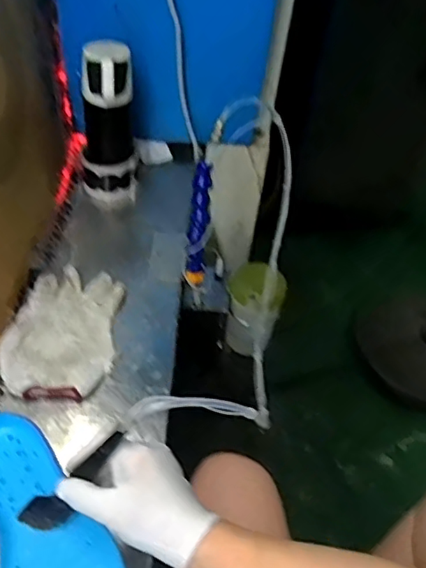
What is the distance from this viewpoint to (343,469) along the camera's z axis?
1357 millimetres

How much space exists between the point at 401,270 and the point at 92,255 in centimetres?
121.4

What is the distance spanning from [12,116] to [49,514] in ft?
1.499

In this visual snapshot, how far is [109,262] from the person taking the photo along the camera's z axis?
0.790m

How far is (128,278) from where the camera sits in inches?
30.33

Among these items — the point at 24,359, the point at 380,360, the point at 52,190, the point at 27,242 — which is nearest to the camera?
the point at 24,359

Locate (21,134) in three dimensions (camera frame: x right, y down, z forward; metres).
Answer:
(-0.238, -0.183, 0.692)

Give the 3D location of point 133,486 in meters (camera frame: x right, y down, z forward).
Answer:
(-0.063, 0.160, 0.418)

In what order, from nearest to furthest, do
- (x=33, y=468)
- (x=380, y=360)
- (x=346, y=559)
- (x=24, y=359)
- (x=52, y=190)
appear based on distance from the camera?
(x=346, y=559), (x=33, y=468), (x=24, y=359), (x=52, y=190), (x=380, y=360)

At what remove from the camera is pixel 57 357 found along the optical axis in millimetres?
653

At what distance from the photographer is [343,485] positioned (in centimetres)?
132.9

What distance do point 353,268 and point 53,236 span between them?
1085 millimetres

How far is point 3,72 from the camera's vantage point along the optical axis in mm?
629

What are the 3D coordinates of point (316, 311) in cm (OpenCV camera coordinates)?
(27.8, 8.1, 155.6)

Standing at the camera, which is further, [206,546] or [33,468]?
[33,468]

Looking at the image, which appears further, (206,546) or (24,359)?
(24,359)

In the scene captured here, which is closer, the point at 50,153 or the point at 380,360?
the point at 50,153

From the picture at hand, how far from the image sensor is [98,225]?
0.845 metres

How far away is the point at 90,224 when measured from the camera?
83.7 cm

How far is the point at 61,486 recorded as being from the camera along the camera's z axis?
43.4 centimetres

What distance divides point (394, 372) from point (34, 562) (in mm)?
1261

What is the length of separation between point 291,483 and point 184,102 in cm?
88.5

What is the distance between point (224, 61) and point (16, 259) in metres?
0.398
